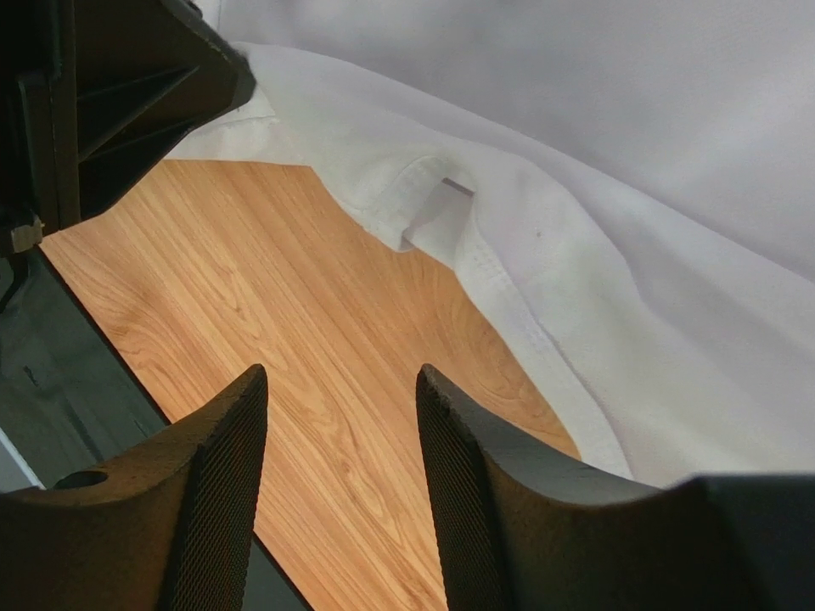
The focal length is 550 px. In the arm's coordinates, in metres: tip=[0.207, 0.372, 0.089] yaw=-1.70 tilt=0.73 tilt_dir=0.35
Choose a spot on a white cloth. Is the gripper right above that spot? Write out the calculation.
White cloth: pixel (661, 132)
Where the gripper would land: (419, 303)
Error right in the picture: about 0.078 m
Error up in the picture: about 0.062 m
Picture right, in the arm's axes = (cos(yaw), sin(yaw)) = (cos(-1.70), sin(-1.70)) = (-0.129, -0.992)
Picture up, in the arm's axes = (-sin(yaw), cos(yaw)) = (0.992, -0.129)
Move = error right * picture right + error up * picture up = 0.078 * (-0.129, -0.992) + 0.062 * (0.992, -0.129) = (0.051, -0.085) m
Goal = tip + move = (0.207, 0.372) + (0.051, -0.085) = (0.258, 0.287) m
Length of the move = sqrt(0.051^2 + (-0.085)^2) = 0.099 m
Lined up (within 0.02 m)? 0.099 >= 0.02, so no
